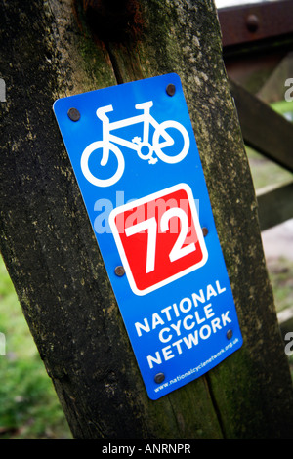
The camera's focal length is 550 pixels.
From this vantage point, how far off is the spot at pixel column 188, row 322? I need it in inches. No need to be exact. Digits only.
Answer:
19
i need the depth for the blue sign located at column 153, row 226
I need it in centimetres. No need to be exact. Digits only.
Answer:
45
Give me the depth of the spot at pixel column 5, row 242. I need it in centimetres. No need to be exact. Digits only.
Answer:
43
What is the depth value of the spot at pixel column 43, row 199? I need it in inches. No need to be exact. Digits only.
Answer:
17
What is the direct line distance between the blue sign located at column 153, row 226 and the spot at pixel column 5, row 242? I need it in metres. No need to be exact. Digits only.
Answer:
0.12
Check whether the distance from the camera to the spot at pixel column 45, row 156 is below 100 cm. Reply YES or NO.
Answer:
YES
